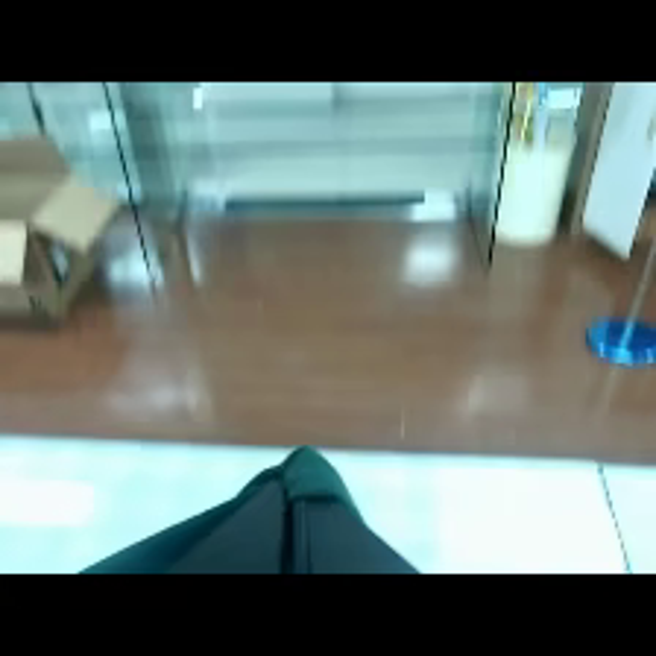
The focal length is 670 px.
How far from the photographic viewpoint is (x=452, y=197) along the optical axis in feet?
4.068
